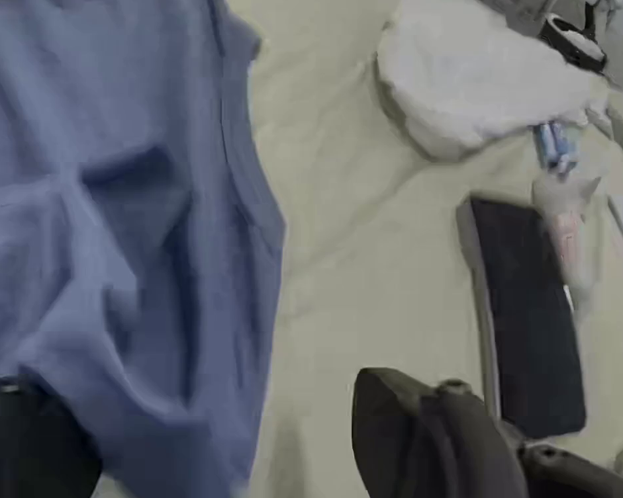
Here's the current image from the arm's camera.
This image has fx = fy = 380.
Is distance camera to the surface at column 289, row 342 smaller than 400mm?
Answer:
yes
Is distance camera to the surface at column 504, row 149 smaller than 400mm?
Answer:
yes
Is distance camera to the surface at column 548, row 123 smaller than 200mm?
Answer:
no
